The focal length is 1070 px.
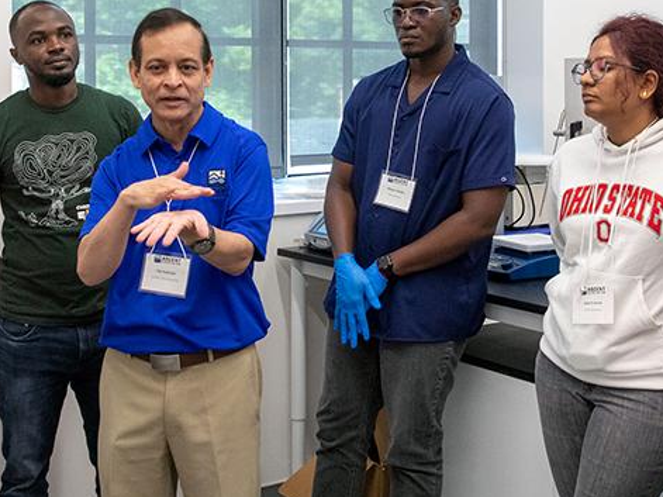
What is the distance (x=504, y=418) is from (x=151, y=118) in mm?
1190

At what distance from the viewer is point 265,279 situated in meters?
3.55

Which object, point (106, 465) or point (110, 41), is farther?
point (110, 41)

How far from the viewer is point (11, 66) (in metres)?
3.06

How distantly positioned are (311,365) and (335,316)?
0.80 m

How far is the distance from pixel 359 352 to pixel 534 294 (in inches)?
19.3

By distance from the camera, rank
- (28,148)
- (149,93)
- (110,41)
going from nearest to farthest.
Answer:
1. (149,93)
2. (28,148)
3. (110,41)

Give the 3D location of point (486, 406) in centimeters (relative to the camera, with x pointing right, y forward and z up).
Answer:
(41, 281, -41)

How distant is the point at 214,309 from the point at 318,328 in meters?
1.37

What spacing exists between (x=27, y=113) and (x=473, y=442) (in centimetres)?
145

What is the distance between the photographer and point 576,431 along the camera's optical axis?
2.14 meters

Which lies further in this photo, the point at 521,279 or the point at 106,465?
the point at 521,279

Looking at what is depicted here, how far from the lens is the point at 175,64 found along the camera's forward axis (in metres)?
2.21

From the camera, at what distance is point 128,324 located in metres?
2.21

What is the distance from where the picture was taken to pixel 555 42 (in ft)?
13.8

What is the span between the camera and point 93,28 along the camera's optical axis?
3.50 m

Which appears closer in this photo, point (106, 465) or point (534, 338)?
point (106, 465)

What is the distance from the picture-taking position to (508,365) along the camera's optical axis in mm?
2725

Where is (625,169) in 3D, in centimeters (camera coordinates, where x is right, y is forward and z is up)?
(58, 208, 16)

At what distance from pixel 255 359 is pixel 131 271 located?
0.33 meters

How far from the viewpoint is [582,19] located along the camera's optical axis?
4277 millimetres

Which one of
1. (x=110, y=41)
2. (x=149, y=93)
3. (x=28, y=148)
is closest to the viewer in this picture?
(x=149, y=93)

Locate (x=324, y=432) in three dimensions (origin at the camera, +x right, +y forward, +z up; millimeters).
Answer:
(-15, 2899, -485)
